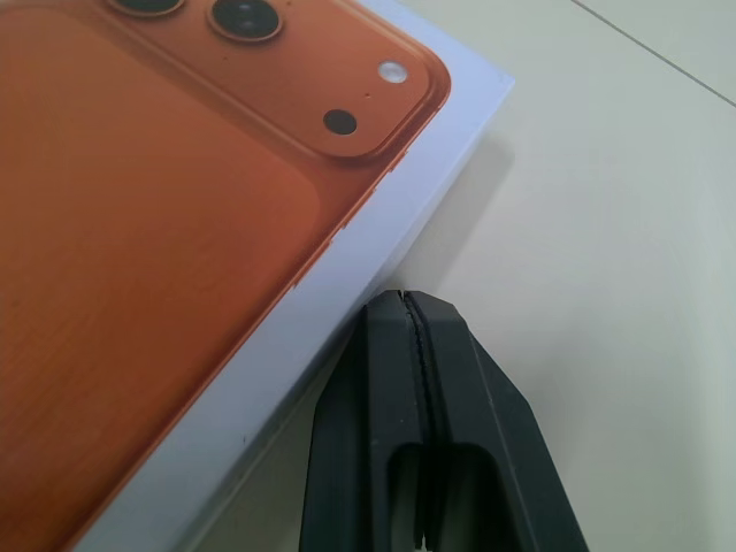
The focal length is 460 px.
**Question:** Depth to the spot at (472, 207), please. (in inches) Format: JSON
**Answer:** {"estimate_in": 4.9}

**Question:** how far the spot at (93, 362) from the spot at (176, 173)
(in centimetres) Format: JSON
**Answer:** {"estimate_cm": 3.6}

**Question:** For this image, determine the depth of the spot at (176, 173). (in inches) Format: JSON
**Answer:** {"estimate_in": 3.2}

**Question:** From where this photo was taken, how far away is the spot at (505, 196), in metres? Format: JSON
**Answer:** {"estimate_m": 0.128}

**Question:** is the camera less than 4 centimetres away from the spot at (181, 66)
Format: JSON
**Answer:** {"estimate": false}

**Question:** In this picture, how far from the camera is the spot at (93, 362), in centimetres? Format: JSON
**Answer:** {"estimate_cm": 6.7}

